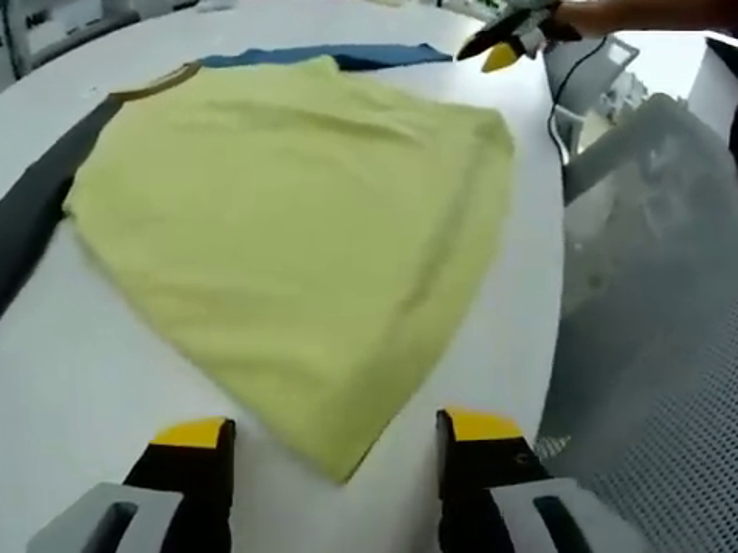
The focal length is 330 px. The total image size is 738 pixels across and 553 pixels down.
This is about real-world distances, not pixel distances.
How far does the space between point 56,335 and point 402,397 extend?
179mm

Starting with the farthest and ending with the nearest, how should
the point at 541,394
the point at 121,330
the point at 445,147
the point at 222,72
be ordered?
the point at 222,72, the point at 445,147, the point at 541,394, the point at 121,330

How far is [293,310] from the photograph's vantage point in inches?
5.84

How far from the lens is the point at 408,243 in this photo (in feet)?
0.614

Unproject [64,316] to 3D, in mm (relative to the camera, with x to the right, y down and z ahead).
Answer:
(-161, 24, 119)

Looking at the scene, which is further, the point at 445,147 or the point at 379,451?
the point at 445,147

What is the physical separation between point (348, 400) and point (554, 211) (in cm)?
23.5

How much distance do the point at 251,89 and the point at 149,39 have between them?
1.613 ft

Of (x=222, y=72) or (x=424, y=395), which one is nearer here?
(x=424, y=395)

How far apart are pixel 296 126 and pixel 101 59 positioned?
0.559 meters

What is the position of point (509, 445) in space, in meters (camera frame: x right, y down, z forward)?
(0.045, 0.052, 0.087)

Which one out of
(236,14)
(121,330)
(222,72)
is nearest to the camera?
(121,330)

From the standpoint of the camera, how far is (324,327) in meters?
0.146

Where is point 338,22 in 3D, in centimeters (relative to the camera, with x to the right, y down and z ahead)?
(-5.4, -58.9, 59.7)

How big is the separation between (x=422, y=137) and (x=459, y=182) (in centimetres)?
6.4

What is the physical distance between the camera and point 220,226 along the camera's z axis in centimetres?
16.9

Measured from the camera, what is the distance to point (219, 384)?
12.3 cm

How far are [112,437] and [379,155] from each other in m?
0.244

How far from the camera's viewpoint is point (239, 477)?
0.103 metres

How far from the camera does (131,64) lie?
13.51 inches

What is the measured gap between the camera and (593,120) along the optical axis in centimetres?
74.8

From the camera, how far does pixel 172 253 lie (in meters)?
0.152

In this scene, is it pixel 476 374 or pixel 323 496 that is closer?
pixel 323 496
